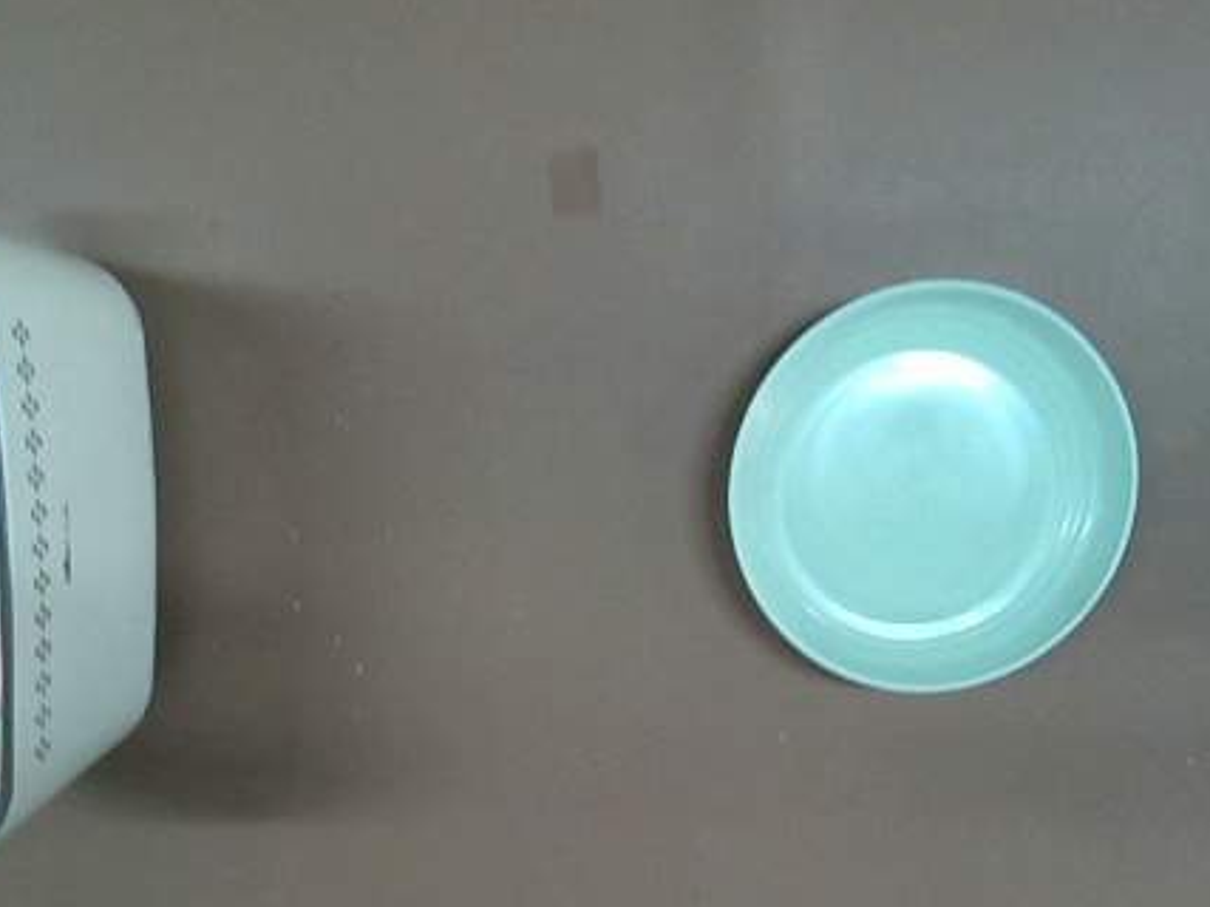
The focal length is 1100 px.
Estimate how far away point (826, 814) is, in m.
0.581
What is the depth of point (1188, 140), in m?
0.525
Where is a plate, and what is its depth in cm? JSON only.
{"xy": [933, 480], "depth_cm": 54.5}
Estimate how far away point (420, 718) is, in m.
0.575
